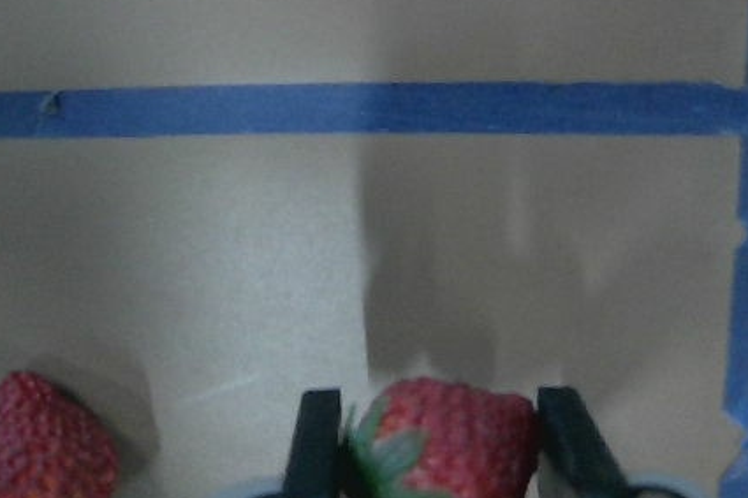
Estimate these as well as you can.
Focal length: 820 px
> How far are the gripper fingertips from the strawberry at (36, 472), in inches? Digits only.
3.1
